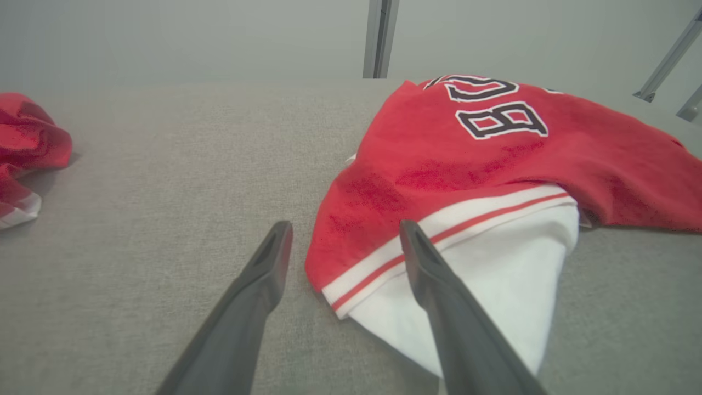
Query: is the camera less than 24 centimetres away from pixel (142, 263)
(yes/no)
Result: yes
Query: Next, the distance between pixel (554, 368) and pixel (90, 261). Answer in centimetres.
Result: 26.3 centimetres
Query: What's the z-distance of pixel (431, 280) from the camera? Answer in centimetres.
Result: 7.8 centimetres
